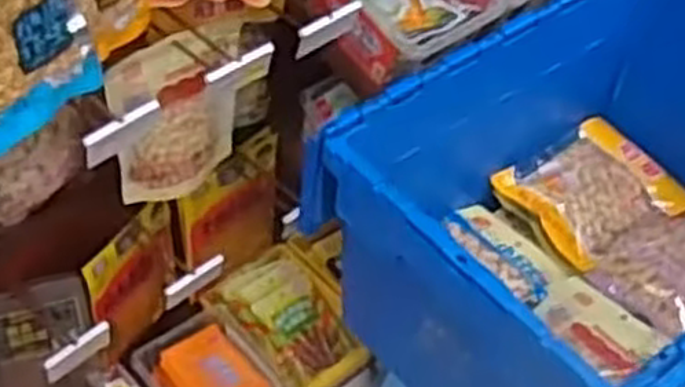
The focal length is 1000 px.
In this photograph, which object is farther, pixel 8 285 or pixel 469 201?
pixel 469 201

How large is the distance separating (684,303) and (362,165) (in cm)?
47.0

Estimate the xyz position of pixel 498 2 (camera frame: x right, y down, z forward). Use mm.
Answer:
(179, -219, 1154)

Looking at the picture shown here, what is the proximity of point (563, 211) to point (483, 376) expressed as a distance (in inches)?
12.57

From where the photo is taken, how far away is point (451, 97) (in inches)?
44.51

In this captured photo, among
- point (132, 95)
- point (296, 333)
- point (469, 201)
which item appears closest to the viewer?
point (132, 95)

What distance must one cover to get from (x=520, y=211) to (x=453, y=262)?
37.5 centimetres

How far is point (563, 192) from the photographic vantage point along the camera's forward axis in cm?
128.8

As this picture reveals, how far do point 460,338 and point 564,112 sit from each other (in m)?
0.416

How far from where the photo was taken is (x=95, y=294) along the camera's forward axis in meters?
1.224

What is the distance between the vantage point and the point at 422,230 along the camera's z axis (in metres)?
0.949

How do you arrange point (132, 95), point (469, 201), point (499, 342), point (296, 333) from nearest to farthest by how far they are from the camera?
point (499, 342) → point (132, 95) → point (469, 201) → point (296, 333)

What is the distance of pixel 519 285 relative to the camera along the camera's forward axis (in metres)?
1.185

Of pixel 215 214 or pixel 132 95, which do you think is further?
pixel 215 214

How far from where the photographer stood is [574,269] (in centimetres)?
123.0

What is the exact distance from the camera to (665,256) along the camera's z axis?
4.080ft

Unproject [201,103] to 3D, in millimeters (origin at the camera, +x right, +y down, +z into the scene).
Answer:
(-160, -101, 1139)

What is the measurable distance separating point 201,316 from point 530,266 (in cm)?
50.3

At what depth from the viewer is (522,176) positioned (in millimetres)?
1307

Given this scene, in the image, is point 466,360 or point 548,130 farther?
point 548,130

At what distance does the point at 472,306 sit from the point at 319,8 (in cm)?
40.5

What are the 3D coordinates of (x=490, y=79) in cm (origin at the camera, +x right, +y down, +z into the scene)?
(17.1, -13.2, 116.6)

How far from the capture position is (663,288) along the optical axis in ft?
3.978
